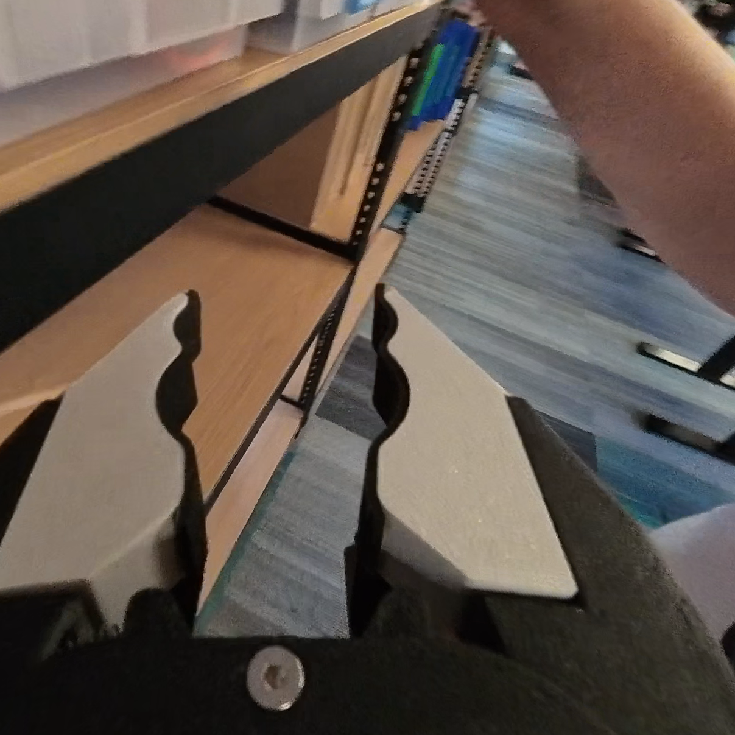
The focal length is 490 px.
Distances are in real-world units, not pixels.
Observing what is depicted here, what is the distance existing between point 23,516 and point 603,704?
75 millimetres

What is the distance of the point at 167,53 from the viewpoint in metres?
0.204

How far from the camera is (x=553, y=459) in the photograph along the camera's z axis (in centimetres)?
8.6

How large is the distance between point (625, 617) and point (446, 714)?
0.090ft

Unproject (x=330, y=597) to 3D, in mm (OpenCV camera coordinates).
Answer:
(-106, 551, 1231)

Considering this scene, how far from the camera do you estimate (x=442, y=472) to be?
81 mm

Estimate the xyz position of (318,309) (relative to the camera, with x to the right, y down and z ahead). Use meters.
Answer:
(-0.107, -0.117, 0.954)

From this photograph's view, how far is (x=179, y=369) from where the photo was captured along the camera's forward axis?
9.7cm

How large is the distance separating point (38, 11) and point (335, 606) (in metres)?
1.286

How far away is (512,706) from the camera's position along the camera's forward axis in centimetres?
5.3

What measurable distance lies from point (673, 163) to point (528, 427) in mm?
247

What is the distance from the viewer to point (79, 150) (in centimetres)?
16.0

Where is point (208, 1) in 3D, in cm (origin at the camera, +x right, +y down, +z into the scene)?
(-7.0, -15.9, 19.4)

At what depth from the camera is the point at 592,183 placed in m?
3.862

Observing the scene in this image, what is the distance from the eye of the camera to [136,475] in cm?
7.3

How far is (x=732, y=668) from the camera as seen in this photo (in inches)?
9.51
